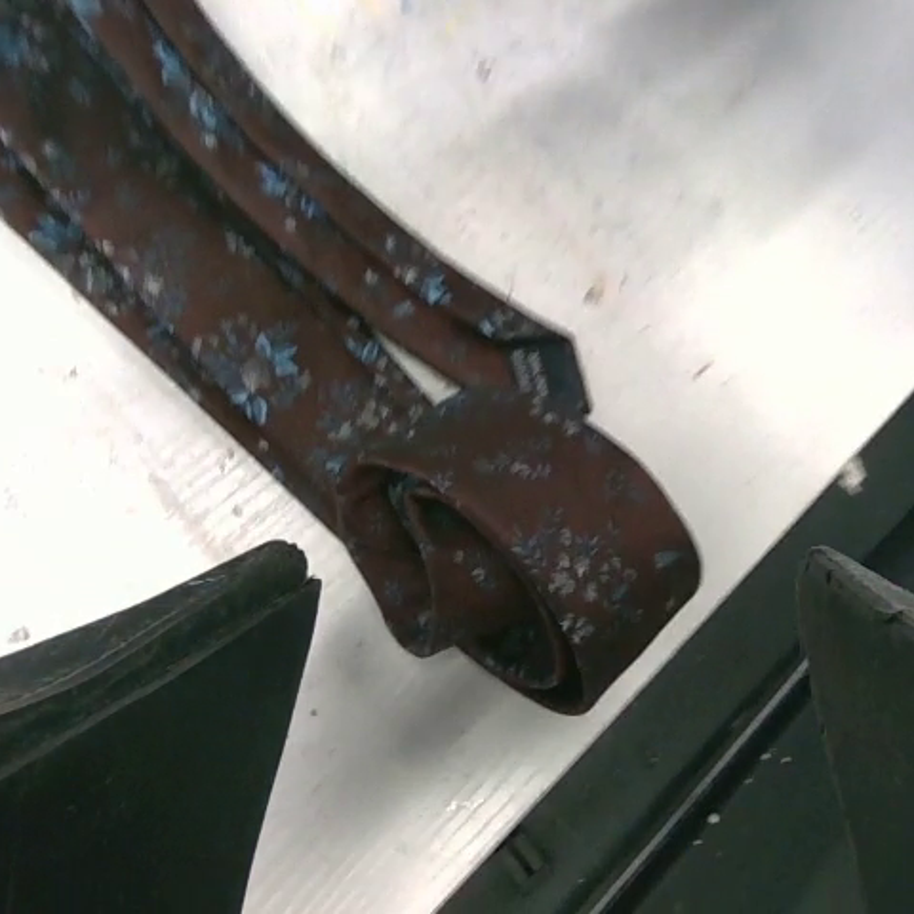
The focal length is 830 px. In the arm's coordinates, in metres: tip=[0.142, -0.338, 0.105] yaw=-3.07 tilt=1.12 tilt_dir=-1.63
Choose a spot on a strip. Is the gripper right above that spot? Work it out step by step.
Strip: pixel (86, 103)
Going straight down, the gripper lands at: (528, 569)
Error right in the picture ≈ -0.114 m
Error up in the picture ≈ 0.127 m
Picture right, in the arm's axes = (cos(yaw), sin(yaw)) = (cos(-3.07), sin(-3.07)) = (-0.997, -0.072)
Picture up, in the arm's axes = (-sin(yaw), cos(yaw)) = (0.072, -0.997)
Move = error right · picture right + error up · picture up = -0.114 · (-0.997, -0.072) + 0.127 · (0.072, -0.997) = (0.123, -0.118) m
Goal = tip + move = (0.142, -0.338) + (0.123, -0.118) = (0.265, -0.456) m
Distance to move = √(0.123² + (-0.118)²) = 0.170 m
Lined up (within 0.02 m)? 0.170 ≥ 0.02, so no
